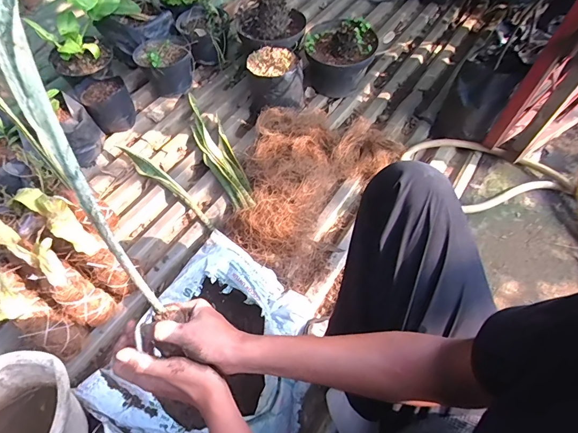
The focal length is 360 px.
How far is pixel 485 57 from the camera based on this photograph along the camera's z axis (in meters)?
0.926

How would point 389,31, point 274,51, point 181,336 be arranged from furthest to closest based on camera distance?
point 389,31 > point 274,51 > point 181,336

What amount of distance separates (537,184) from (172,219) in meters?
0.958

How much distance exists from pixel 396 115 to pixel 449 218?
72.6 centimetres

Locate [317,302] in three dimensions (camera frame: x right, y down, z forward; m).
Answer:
(0.064, 0.192, 0.807)

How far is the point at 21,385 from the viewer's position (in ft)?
2.058

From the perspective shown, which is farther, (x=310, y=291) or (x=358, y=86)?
(x=358, y=86)

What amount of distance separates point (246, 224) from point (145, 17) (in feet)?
2.617

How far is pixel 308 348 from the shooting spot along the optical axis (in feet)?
1.441

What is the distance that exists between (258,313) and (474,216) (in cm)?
58.5

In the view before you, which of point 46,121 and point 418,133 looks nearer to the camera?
point 46,121

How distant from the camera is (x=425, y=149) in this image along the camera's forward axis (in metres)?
1.014

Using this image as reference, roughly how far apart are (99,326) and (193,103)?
0.667 m

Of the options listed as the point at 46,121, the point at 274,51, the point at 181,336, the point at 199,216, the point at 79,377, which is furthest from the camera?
the point at 274,51

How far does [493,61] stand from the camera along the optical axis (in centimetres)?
91.0

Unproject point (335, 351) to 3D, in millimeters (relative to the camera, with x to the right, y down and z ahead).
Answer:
(55, 162, 435)

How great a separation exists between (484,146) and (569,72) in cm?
25.4

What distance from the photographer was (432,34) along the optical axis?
130.0cm

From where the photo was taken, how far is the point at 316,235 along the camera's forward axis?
89.6 centimetres

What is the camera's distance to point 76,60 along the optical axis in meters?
1.006

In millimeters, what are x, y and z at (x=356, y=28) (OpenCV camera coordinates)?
(199, -559, 1075)

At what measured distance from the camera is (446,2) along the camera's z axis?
1.563 meters

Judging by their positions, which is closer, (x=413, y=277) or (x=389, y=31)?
(x=413, y=277)
